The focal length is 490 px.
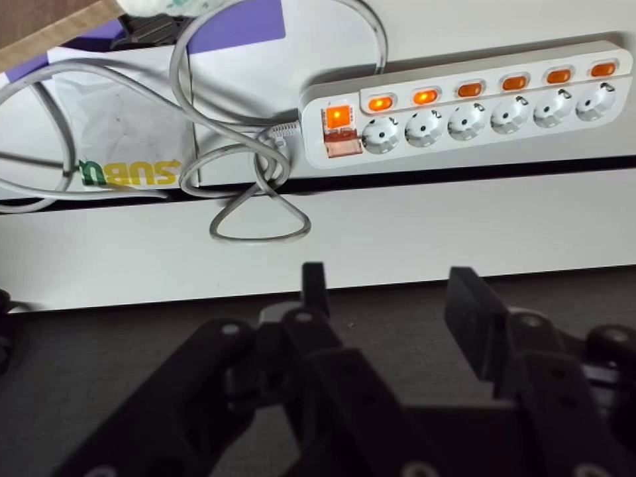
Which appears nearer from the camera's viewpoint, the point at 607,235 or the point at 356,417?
the point at 356,417

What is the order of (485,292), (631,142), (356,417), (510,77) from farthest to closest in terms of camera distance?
(631,142)
(510,77)
(485,292)
(356,417)

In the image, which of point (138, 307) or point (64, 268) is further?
point (138, 307)

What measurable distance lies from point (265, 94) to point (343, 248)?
0.754 ft

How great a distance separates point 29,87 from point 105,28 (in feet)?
0.323

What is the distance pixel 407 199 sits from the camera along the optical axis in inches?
23.32

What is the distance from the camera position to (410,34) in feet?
1.543

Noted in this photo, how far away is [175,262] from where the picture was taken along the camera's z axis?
61.5 cm

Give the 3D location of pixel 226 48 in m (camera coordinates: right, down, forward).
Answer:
(-0.087, -0.180, 0.457)

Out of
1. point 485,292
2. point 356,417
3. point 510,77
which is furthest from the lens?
point 510,77

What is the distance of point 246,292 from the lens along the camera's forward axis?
662mm

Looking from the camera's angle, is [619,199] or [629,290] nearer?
[619,199]

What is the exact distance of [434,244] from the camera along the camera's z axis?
25.41 inches

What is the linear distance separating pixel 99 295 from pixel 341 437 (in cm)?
62.7

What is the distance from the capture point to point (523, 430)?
91mm

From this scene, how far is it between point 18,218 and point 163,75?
254 mm

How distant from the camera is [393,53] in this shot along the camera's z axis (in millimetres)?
481

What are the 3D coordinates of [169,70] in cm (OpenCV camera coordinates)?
(-13.7, -15.6, 44.6)

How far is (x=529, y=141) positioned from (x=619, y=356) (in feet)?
1.624

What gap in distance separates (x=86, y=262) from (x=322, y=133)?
345 millimetres

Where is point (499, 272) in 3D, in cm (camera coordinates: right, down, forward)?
(25.5, 4.8, 69.5)

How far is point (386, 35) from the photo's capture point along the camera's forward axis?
0.468 m

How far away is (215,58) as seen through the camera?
46.1cm
